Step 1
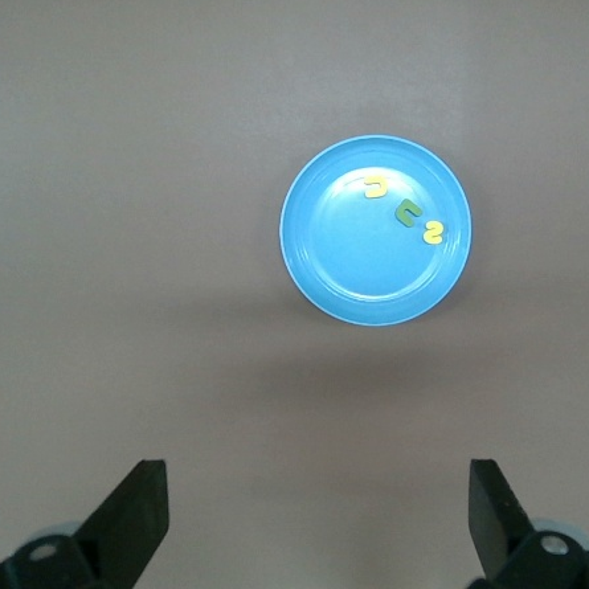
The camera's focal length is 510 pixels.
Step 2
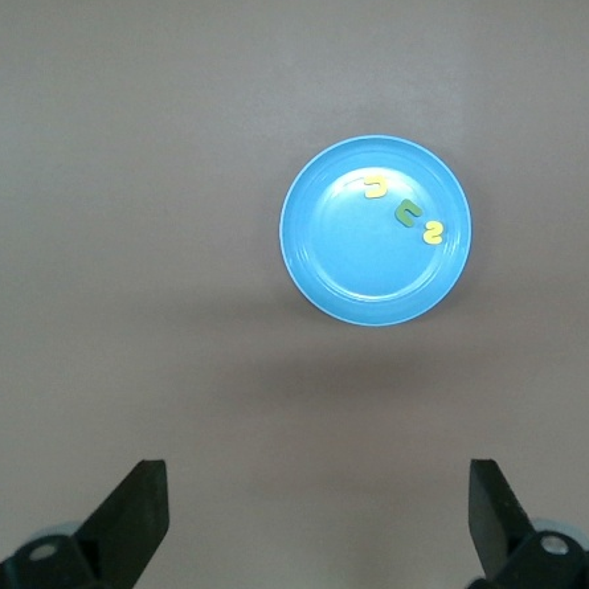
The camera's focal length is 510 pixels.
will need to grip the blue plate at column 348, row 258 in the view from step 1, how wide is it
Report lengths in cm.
19.9 cm
